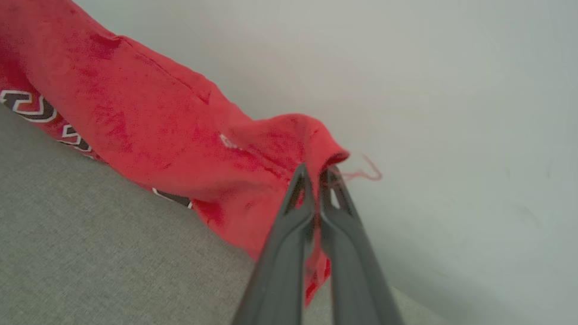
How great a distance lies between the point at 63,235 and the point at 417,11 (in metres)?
0.332

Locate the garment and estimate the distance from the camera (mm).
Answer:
[141,114], 222 mm

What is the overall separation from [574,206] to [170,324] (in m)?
0.379

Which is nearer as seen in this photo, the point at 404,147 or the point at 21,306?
the point at 21,306

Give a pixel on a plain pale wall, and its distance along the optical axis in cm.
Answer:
(529, 92), 22.4 cm

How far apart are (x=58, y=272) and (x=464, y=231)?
0.399 meters

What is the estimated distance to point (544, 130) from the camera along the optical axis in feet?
0.772

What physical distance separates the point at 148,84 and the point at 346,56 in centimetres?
17.6

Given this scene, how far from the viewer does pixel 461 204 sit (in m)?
0.321

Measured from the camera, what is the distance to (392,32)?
246mm

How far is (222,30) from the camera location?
0.328 metres

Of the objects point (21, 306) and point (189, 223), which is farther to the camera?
point (189, 223)

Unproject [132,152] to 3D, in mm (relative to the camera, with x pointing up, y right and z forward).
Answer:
(7, -117, 228)

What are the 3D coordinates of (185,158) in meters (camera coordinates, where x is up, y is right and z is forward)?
(0.003, -0.072, 0.210)

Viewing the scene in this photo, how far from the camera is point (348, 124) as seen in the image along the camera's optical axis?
0.325 meters

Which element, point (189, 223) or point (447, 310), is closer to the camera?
point (189, 223)

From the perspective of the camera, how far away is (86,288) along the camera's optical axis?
21.7 centimetres

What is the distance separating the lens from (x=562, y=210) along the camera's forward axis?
0.270m

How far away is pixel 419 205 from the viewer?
349mm
